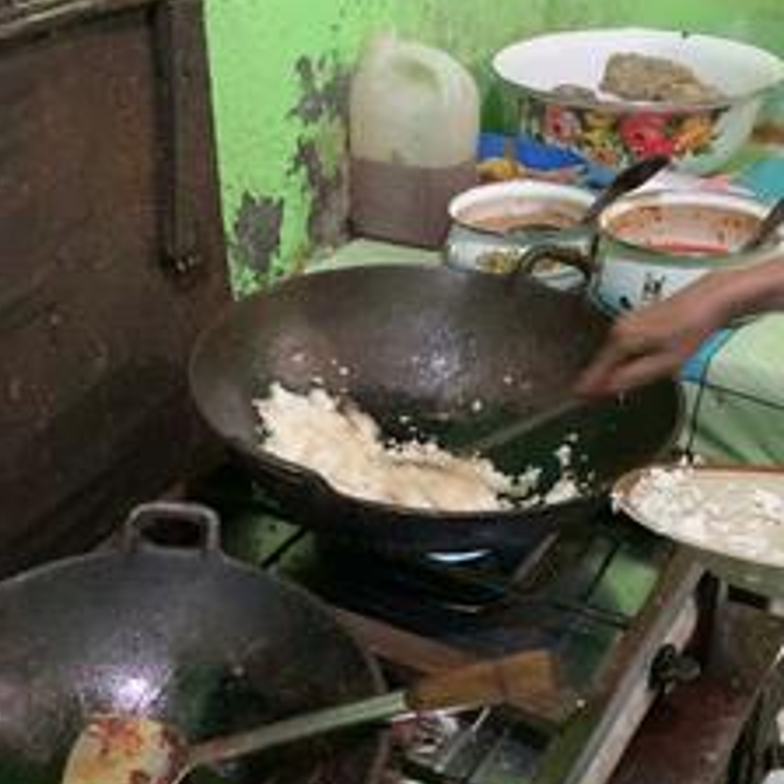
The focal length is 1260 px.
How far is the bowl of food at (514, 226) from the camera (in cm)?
156.2
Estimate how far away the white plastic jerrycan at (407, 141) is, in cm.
166.2
